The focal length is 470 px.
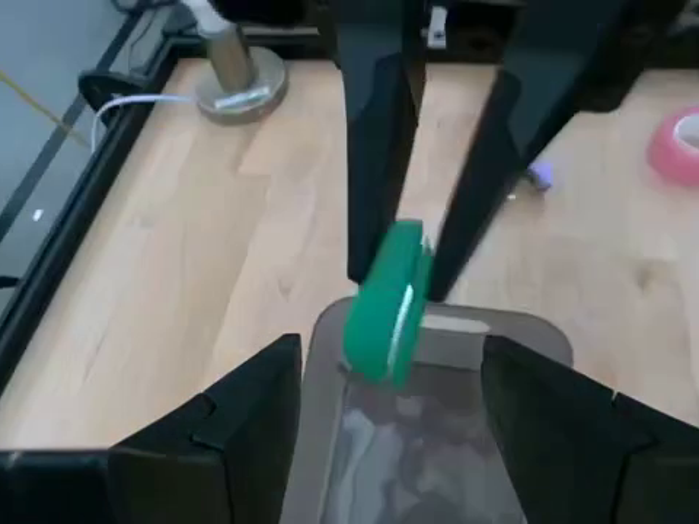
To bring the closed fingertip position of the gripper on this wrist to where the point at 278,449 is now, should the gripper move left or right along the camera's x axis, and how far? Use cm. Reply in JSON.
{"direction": "left", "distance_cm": 2.2}

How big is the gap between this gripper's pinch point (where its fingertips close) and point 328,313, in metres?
0.16

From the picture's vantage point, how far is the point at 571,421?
0.07 meters

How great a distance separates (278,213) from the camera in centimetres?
41.1

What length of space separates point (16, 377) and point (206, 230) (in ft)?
0.61

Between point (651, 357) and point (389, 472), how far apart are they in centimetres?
19.0

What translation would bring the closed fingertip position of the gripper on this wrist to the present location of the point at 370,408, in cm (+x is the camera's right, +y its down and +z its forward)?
(0.5, 7.9, 21.0)

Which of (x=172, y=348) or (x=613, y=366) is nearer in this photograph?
(x=613, y=366)

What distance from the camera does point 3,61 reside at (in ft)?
6.88

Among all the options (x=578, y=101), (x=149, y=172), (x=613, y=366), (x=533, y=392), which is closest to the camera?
(x=533, y=392)

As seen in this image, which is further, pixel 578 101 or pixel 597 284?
pixel 597 284

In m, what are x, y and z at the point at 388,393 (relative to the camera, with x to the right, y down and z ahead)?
(0.026, 0.091, 0.323)

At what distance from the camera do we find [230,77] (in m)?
0.46

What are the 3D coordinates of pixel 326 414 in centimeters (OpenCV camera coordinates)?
(-1.6, 10.4, 32.0)

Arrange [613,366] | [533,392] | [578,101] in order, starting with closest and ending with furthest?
[533,392]
[578,101]
[613,366]

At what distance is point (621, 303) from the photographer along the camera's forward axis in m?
0.33

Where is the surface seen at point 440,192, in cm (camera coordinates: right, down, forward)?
(7.7, -5.8, 40.1)

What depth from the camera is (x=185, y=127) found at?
1.569 ft

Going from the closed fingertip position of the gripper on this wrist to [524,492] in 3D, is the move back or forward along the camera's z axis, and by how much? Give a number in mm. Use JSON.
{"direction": "back", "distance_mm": 24}

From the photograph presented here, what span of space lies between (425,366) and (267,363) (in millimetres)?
255

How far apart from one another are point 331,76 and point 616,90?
0.41 metres

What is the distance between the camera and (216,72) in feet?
1.51

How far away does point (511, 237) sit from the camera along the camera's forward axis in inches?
14.60

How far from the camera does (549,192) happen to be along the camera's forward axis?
1.267ft

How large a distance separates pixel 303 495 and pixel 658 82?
460 millimetres

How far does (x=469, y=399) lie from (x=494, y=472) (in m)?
0.05

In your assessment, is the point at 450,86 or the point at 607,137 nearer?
the point at 607,137
